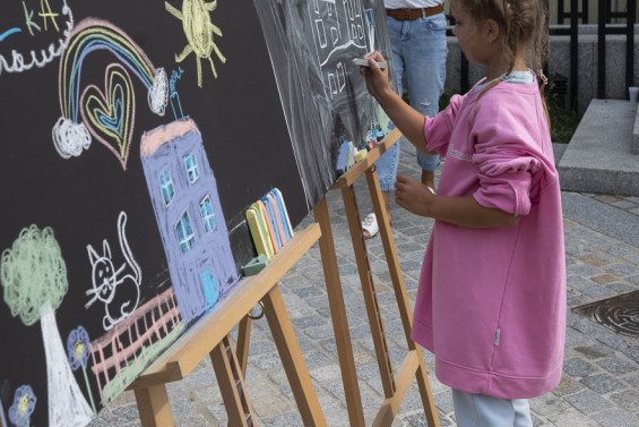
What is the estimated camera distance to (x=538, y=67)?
2.86 metres

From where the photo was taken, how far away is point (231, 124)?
7.81 ft

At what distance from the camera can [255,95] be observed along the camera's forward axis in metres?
2.55

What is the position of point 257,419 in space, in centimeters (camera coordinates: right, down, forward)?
(-23, 74, 380)

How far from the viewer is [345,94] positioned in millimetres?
3386

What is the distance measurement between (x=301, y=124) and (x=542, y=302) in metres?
0.79

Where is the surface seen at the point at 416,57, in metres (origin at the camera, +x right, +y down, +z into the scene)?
(0.57, -0.91, 6.07)

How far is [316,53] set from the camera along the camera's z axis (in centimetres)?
315

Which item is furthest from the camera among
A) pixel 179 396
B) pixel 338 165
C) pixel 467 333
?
pixel 179 396

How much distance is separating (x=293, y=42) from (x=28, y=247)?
151 cm

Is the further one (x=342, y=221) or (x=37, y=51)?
(x=342, y=221)

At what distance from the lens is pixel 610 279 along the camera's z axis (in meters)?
5.33

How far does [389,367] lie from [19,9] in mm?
2014

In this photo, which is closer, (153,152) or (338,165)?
(153,152)

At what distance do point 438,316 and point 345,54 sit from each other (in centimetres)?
115

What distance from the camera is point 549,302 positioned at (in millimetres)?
2618

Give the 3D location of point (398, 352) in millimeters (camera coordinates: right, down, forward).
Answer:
(334, 587, 4464)

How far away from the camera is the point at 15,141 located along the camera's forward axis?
5.24 ft

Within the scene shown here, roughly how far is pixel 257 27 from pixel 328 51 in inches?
25.4

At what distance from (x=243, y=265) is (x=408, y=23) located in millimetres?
3970

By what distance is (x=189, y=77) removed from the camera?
2.21 m

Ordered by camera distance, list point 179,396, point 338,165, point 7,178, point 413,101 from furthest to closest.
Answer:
point 413,101 > point 179,396 > point 338,165 > point 7,178

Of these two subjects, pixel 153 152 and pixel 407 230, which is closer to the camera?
pixel 153 152
